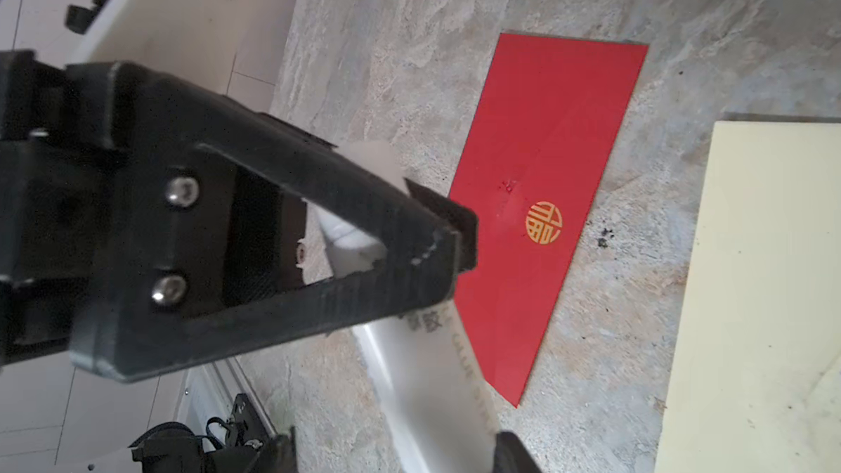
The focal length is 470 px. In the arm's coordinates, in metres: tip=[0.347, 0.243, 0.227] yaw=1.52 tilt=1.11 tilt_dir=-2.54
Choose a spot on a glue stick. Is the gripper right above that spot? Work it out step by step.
Glue stick: at (426, 395)
Going straight down, the gripper lands at: (419, 453)
Error right in the picture ≈ 0.002 m
Error up in the picture ≈ 0.011 m
Picture right, in the arm's axes = (cos(yaw), sin(yaw)) = (cos(1.52), sin(1.52)) = (0.051, 0.999)
Picture up, in the arm's axes = (-sin(yaw), cos(yaw)) = (-0.999, 0.051)
Move = error right · picture right + error up · picture up = 0.002 · (0.051, 0.999) + 0.011 · (-0.999, 0.051) = (-0.011, 0.003) m
Goal = tip + move = (0.347, 0.243) + (-0.011, 0.003) = (0.336, 0.246) m
Length of the move = √((-0.011)² + 0.003²) = 0.011 m
Lined up (within 0.02 m)? 0.011 < 0.02, so yes
